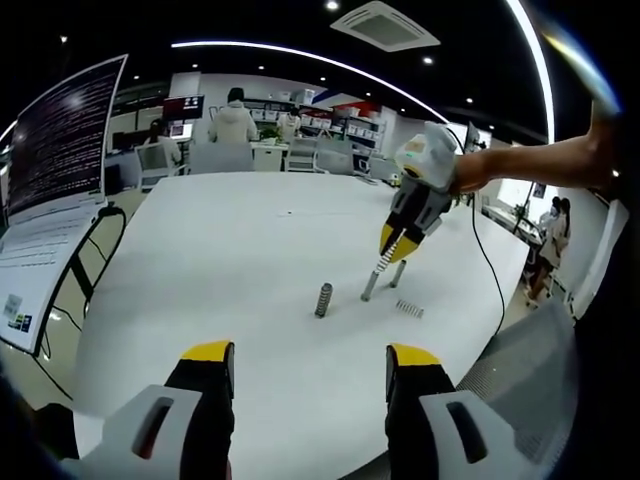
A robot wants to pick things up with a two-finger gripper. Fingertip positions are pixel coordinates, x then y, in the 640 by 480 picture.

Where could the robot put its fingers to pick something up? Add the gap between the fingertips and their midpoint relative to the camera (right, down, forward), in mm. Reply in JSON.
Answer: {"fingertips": [[371, 266], [380, 286]], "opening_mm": 52, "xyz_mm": [97, 42, 324]}

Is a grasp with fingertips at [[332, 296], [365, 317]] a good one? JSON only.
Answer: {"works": false, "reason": "slips"}

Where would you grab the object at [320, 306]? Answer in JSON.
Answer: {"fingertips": [[317, 290], [328, 314]]}

